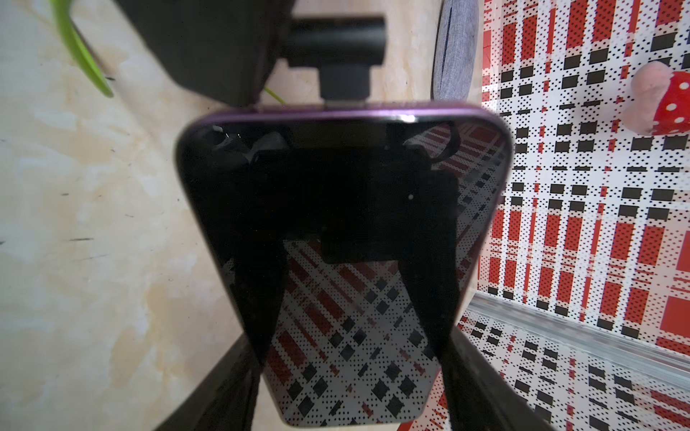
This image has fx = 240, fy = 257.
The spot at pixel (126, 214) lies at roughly 12.1 cm from the camera.
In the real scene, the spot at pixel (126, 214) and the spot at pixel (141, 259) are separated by 2.3 cm, point to point.
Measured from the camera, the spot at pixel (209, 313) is 15.3 cm away.
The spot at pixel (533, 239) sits 54.3 cm from the camera.
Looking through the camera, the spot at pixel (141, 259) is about 12.7 cm away.
